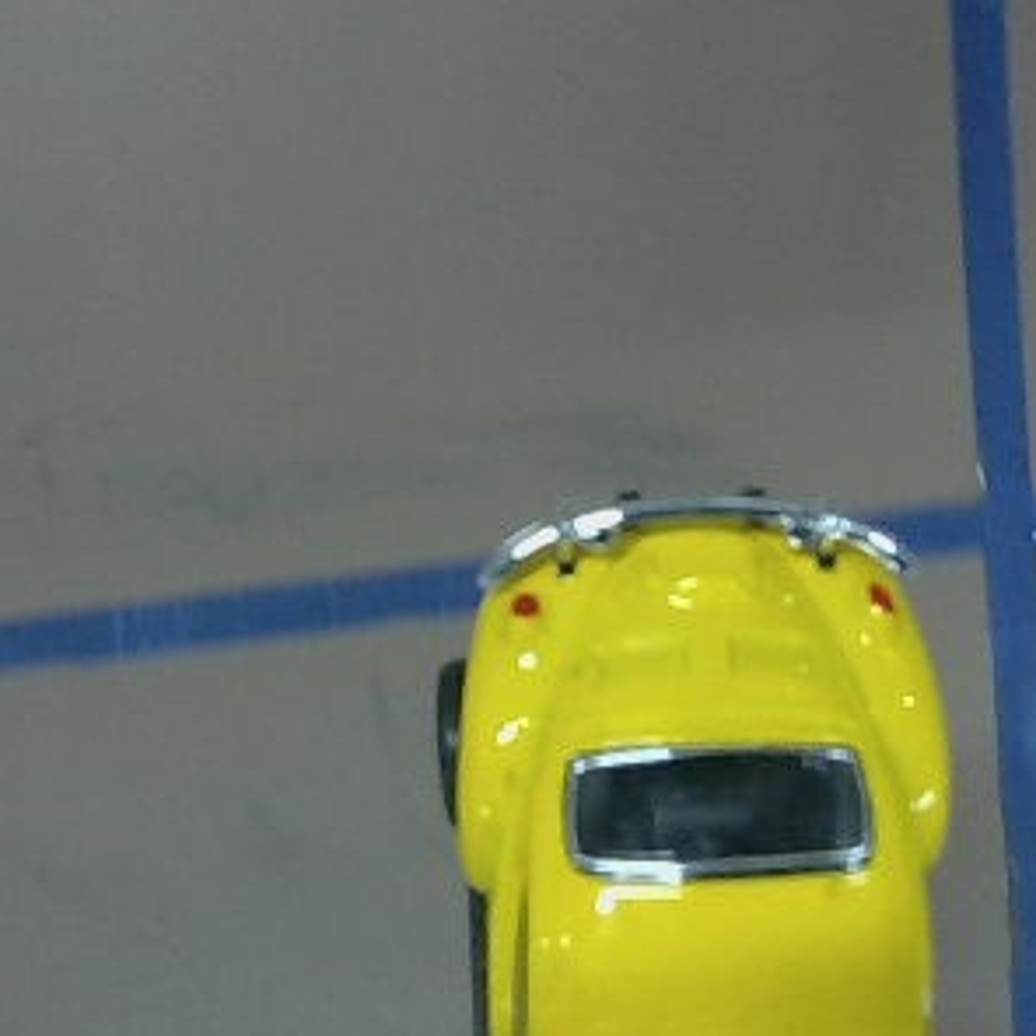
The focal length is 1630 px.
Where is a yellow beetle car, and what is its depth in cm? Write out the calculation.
Pixel: (698, 750)
Endpoints: (484, 955), (929, 955)
Apparent size = 929 − 484 = 445 px
Real size ≈ 4.1 cm
Distance = focal length × real size ÷ apparent size = 1630 × 4.1 ÷ 445 = 15.0 cm
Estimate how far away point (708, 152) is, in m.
0.303
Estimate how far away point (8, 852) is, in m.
0.310
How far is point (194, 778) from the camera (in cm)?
31.2
